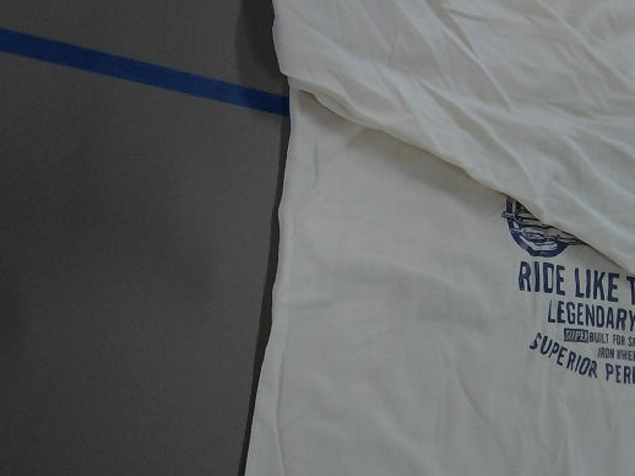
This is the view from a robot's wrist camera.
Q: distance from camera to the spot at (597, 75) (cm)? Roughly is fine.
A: 34 cm
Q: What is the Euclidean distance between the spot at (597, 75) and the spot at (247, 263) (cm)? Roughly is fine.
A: 24 cm
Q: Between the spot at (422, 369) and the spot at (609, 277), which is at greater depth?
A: The spot at (609, 277)
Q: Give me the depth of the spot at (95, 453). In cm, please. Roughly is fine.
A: 24 cm
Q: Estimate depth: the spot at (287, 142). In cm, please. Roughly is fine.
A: 28 cm
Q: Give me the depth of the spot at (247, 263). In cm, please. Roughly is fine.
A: 26 cm
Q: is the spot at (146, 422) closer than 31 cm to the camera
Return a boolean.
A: True
